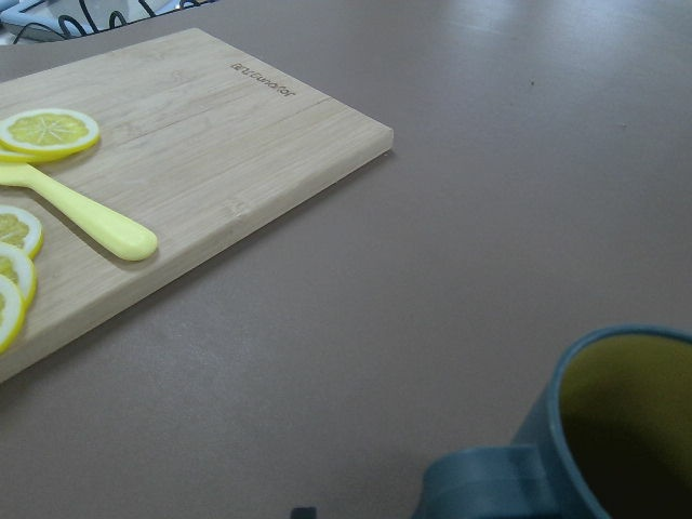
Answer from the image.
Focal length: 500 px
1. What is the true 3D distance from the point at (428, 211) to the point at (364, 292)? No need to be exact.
9 centimeters
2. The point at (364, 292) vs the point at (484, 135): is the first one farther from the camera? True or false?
False
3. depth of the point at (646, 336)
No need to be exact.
16 centimeters
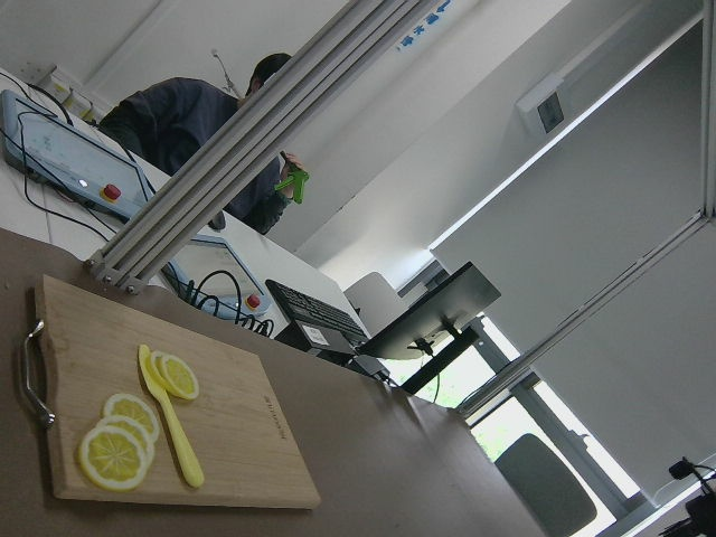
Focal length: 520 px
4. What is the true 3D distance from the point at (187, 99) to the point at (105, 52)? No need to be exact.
98 centimeters
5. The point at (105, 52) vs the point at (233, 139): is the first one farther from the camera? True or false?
True
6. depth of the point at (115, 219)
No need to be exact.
99 centimeters
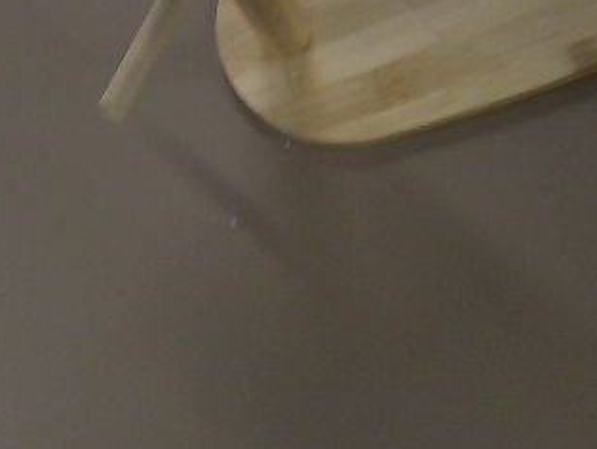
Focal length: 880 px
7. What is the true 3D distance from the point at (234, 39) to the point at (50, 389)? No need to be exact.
20 centimeters
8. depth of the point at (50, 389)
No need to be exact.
43 centimeters
